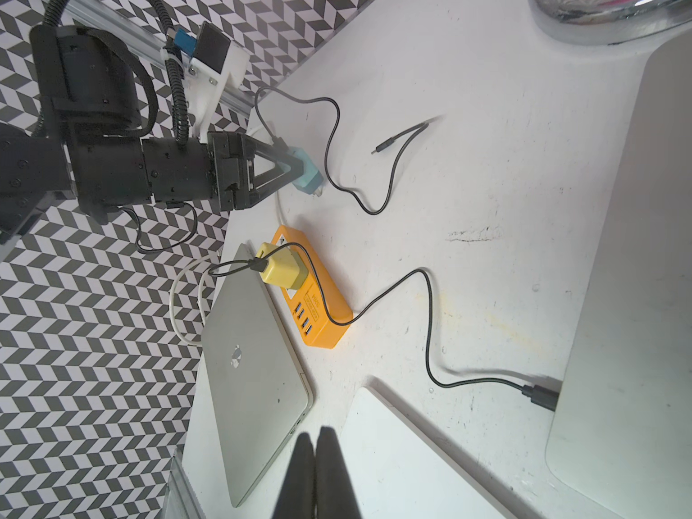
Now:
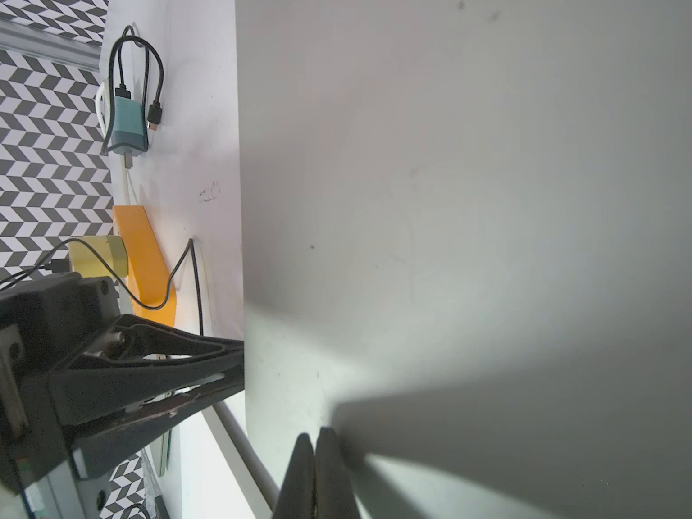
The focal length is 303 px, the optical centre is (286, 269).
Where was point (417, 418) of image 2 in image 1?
out of view
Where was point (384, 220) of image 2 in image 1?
out of view
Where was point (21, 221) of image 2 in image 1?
[148, 221]
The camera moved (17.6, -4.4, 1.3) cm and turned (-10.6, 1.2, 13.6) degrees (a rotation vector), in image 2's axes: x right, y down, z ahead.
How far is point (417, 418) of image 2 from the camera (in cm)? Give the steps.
Match in image 1: out of view, so can't triangulate
Depth by eye ≈ 7.4 cm
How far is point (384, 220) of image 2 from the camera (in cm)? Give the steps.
Match in image 1: out of view, so can't triangulate
Depth by eye ≈ 7.0 cm
